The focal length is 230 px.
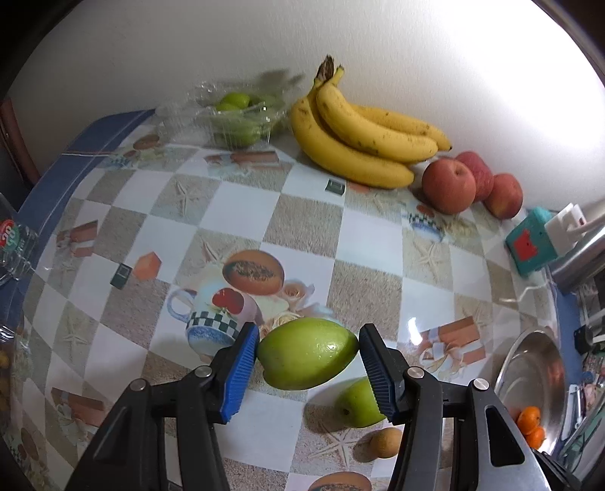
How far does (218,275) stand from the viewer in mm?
188

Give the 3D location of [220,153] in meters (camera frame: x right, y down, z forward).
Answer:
(-0.110, -0.144, 0.259)

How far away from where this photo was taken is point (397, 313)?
191mm

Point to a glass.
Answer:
(11,246)

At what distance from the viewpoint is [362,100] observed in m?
0.28

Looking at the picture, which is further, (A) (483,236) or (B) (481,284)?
(A) (483,236)

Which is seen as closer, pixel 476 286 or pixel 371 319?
pixel 371 319

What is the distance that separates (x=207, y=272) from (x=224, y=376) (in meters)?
0.13

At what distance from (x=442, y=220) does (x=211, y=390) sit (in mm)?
295

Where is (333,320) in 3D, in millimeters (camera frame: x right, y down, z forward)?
(22, 44, 184)

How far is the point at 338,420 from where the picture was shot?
0.15m

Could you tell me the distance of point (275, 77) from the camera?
0.909ft

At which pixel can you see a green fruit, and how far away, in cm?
(307, 353), 10.5 cm

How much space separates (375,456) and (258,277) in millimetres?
181

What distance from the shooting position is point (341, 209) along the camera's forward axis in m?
0.23

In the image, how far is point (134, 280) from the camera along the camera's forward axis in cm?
17.3

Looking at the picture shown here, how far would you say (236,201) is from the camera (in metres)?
0.22

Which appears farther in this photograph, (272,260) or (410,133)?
(410,133)

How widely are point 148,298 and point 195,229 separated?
8.0 cm
